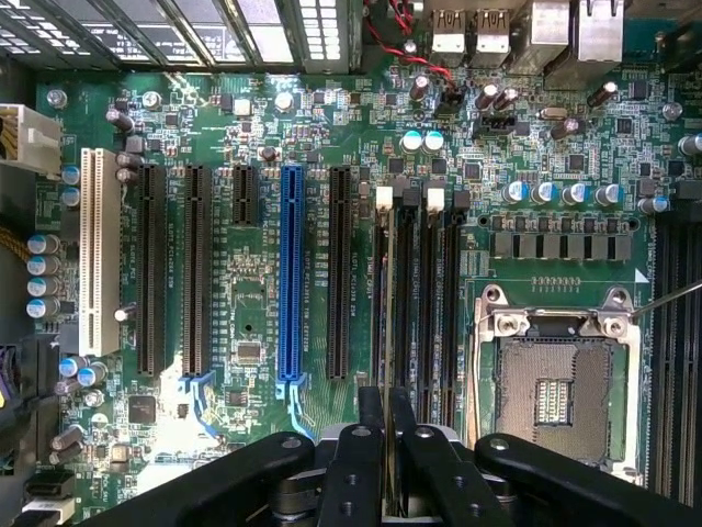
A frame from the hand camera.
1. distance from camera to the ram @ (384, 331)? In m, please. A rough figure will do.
About 0.19 m
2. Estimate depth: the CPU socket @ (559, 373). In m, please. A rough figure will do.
About 0.19 m
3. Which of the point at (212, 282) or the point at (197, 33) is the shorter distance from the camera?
The point at (197, 33)
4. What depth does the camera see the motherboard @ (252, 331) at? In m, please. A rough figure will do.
About 0.19 m
